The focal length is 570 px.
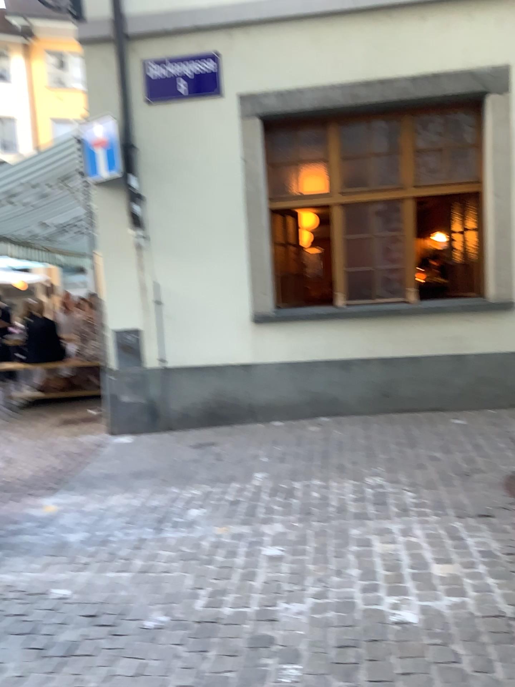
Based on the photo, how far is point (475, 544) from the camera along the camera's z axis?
283 centimetres

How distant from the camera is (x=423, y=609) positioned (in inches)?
91.0

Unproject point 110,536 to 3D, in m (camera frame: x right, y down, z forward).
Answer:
(-0.87, 1.19, 3.38)

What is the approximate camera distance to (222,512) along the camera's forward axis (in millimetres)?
3566

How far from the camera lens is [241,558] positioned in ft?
9.58

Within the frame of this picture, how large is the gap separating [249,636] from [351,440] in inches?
107

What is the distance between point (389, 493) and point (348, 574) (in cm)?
104

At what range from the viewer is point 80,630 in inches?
93.8

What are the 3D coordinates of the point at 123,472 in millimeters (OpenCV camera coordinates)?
(-1069, 1096, 4590)

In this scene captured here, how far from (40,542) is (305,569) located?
168 cm

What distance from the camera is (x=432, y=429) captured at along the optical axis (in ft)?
16.0

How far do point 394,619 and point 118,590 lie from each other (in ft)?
4.22

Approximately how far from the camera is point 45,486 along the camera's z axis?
14.6 feet

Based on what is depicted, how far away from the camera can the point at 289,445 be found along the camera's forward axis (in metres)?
4.86

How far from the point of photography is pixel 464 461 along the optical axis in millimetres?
4020

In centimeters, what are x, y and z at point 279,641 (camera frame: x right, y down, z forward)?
(9, 117, 219)
